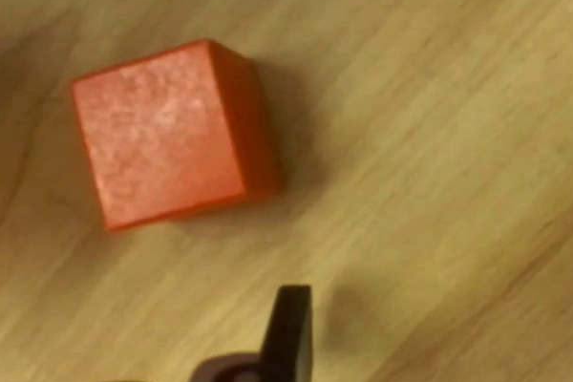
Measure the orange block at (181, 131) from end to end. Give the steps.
True size ≈ 3.9 cm
Edges: (88, 155), (264, 111)
Size in the image = √((264 − 88)² + (155 − 111)²) = 181 px
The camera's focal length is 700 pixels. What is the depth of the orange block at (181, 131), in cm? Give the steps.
Distance = focal length × true size / size in the image = 700 × 3.9 / 181 = 15.1 cm
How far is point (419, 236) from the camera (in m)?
0.165
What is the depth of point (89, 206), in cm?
17.6
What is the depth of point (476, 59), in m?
0.159
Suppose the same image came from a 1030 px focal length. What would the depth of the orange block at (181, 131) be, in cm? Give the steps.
Distance = focal length × true size / size in the image = 1030 × 3.9 / 181 = 22.2 cm
